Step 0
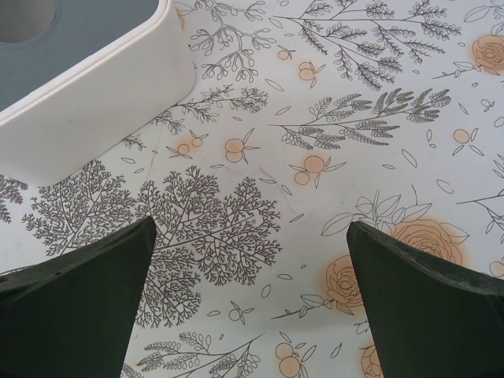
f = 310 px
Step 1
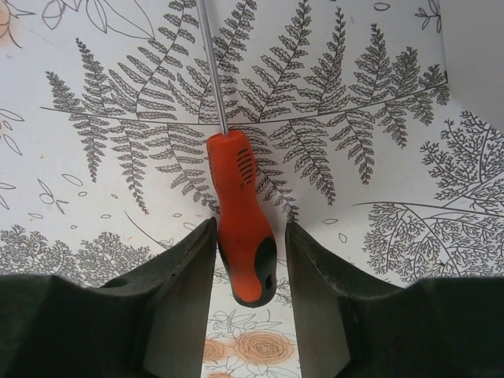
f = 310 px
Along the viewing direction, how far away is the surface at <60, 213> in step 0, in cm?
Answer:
17.5
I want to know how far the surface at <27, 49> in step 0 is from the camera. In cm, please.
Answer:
13.5
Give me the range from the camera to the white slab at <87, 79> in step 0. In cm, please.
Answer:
13.4
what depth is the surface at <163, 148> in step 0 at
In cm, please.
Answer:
18.4
